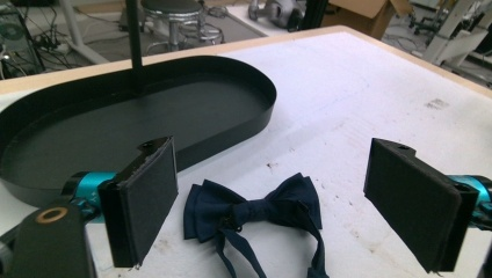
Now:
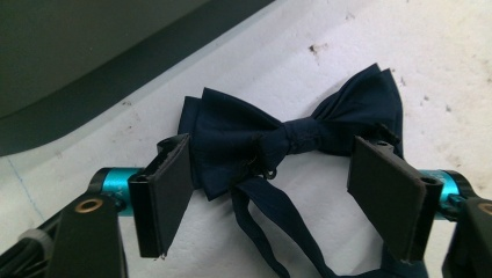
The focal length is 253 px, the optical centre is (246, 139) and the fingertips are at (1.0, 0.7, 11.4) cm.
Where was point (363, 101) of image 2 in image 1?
[293, 192]
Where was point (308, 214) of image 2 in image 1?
[261, 259]
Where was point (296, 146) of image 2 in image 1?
[254, 213]
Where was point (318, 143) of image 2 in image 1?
[267, 213]
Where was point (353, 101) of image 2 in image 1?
[287, 192]
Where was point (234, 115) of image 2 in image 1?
[220, 195]
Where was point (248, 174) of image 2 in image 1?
[225, 227]
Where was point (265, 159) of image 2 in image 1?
[235, 219]
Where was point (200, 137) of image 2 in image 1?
[198, 205]
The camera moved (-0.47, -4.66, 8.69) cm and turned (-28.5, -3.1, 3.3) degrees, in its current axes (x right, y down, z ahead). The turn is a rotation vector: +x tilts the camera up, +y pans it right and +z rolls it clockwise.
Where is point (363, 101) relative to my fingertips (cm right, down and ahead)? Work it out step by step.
In image 1: (293, 192)
Lens distortion: small
Without the rotation = (293, 192) rotated by (28.5, 3.1, -3.3) degrees = (308, 60)
Parallax in x = 308 - 363 = -55 px
Pixels from centre = 308 - 246 = 62 px
Depth = (focal length * move right - pixels from centre * move ahead) / parallax = (253 * (-0.47) - 62 * 8.69) / (-55) = (-118.91 - 538.78) / (-55) = -657.69 / (-55) = 12.0 cm
Right of the camera = (x - centre x) * depth / focal length = (363 - 246) * 12.0 / 253 = 5.5 cm
Down from the camera = (y - centre y) * depth / focal length = (101 - 139) * 12.0 / 253 = -1.8 cm
From the fingertips = (right, down, depth) - fingertips = (5.5, -1.8, 12.0) - (1.0, 0.7, 11.4) = (4.5, -2.5, 0.6) cm
Between the fingers? no
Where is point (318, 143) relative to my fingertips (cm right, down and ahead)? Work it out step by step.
In image 1: (267, 213)
Lens distortion: small
Without the rotation = (267, 213) rotated by (28.5, 3.1, -3.3) degrees = (281, 83)
Parallax in y = 83 - 143 = -60 px
Pixels from centre = 83 - 139 = -56 px
Depth = (focal length * move down - pixels from centre * move ahead) / parallax = (253 * (-4.66) - (-56) * 8.69) / (-60) = (-1178.98 - (-486.64)) / (-60) = -692.34 / (-60) = 11.5 cm
Right of the camera = (x - centre x) * depth / focal length = (318 - 246) * 11.5 / 253 = 3.3 cm
Down from the camera = (y - centre y) * depth / focal length = (143 - 139) * 11.5 / 253 = 0.2 cm
From the fingertips = (right, down, depth) - fingertips = (3.3, 0.2, 11.5) - (1.0, 0.7, 11.4) = (2.3, -0.5, 0.1) cm
Between the fingers? maybe
